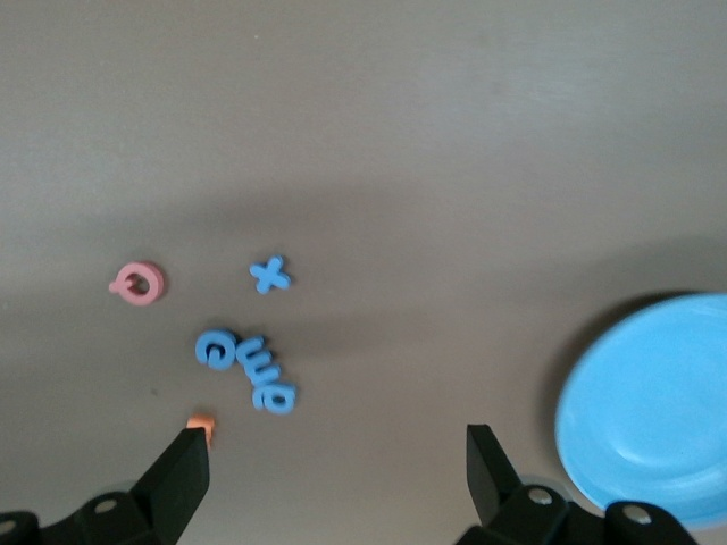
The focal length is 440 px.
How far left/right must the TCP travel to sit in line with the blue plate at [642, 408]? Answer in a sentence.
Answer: The TCP must translate sideways to align with the blue plate, by 9.1 inches to the right.
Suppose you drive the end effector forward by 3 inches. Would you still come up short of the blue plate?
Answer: Yes
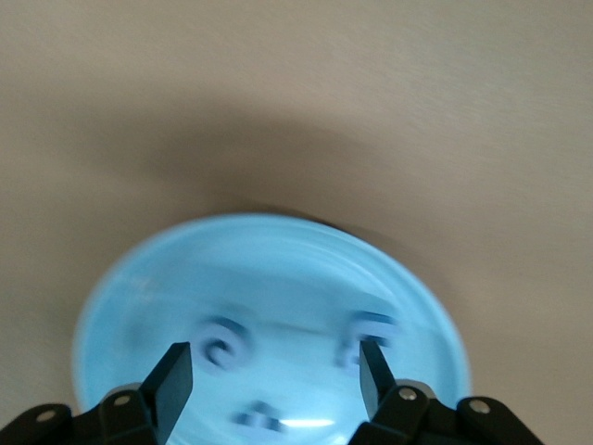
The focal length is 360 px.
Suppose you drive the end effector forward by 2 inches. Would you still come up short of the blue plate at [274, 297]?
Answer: No
